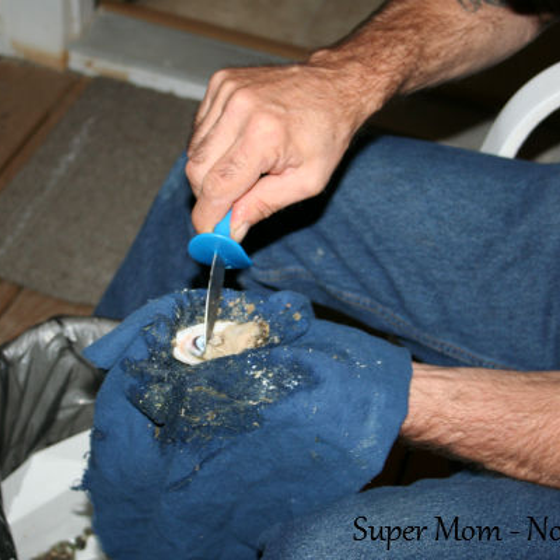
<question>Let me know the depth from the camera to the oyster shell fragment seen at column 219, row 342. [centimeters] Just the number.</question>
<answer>94.4</answer>
